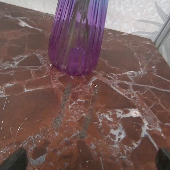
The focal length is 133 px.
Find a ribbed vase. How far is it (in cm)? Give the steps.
Position in the image: (78, 37)
Endpoints: (55, 10), (105, 19)
Span in the image = √((105 − 55)² + (19 − 10)²) = 51 px
Physical span ≈ 8.5 cm
Distance = focal length × physical span / span in the image = 133 × 8.5 / 51 = 22.2 cm
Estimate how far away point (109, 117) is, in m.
0.227
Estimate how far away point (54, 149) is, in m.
0.172
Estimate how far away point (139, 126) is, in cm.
23.0
